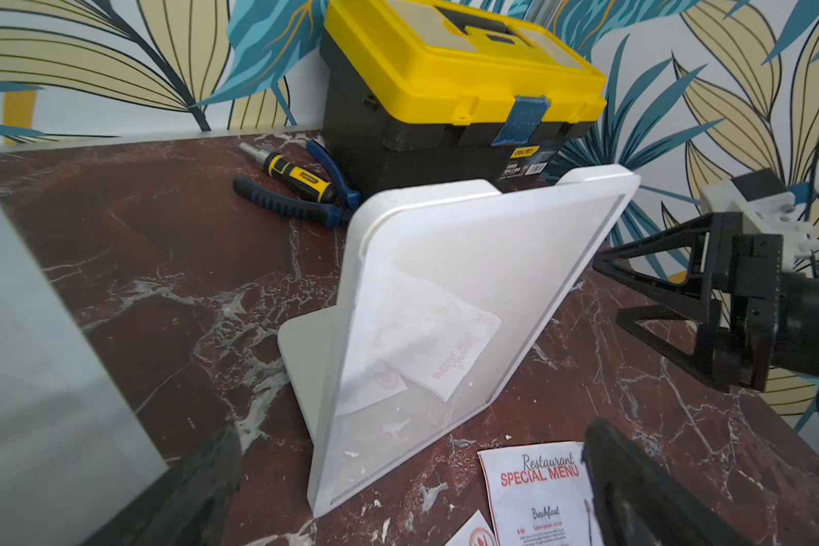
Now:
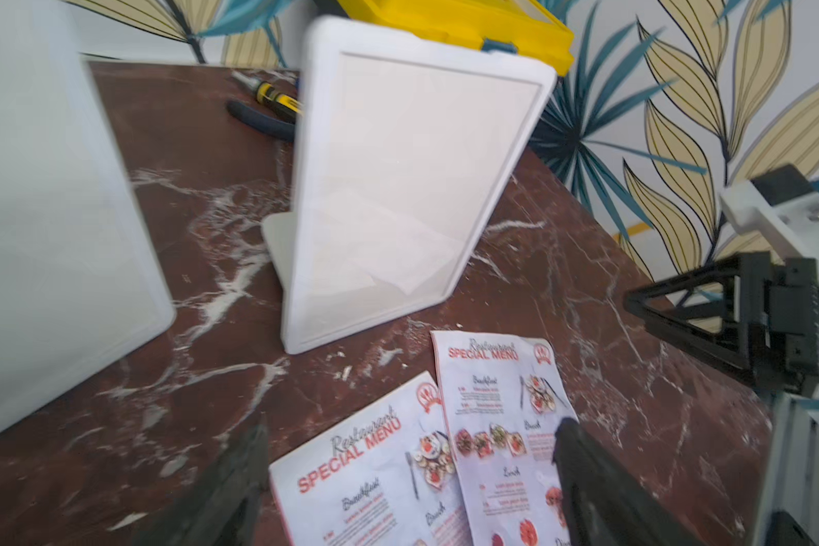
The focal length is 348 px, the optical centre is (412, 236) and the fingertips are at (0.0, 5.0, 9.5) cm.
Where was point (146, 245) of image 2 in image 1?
[131, 417]
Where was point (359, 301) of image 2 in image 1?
[398, 428]
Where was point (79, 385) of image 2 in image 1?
out of view
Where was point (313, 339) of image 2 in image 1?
[347, 491]
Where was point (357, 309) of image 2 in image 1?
[396, 440]
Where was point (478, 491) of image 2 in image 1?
out of view
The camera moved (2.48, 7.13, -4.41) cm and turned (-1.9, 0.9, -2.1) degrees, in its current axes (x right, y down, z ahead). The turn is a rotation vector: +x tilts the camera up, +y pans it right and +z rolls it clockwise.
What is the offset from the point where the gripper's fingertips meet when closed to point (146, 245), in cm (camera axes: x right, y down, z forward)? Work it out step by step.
In image 1: (131, 417)
Lens distortion: small
Without the rotation = (131, 417) rotated by (1.9, -0.9, 2.1) degrees = (120, 394)
Shift in y = 394 - 245 = 149 px
Pixels from centre = 394 - 236 = 158 px
Depth = (focal length * move down - pixels from centre * move ahead) / shift = (348 * 7.13 - 158 * (-4.41)) / 149 = (2481.24 - (-696.78)) / 149 = 3178.02 / 149 = 21.3 cm
Right of the camera = (x - centre x) * depth / focal length = (146 - 412) * 21.3 / 348 = -16.3 cm
Down from the camera = (y - centre y) * depth / focal length = (245 - 236) * 21.3 / 348 = 0.6 cm
From the fingertips = (right, down, depth) - fingertips = (-16.3, 0.6, 21.3) - (0.0, 5.0, 9.5) = (-16.3, -4.4, 11.8) cm
Would the fingertips close on that exact spot? no
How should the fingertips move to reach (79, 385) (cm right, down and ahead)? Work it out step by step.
In image 1: out of view, so can't triangulate
Depth by eye ≈ 21.3 cm
Right of the camera ≈ -20.5 cm
Down from the camera ≈ 8.6 cm
From the fingertips = (right, down, depth) - fingertips = (-20.5, 8.6, 21.3) - (0.0, 5.0, 9.5) = (-20.5, 3.6, 11.8) cm
Would the fingertips close on that exact spot? no
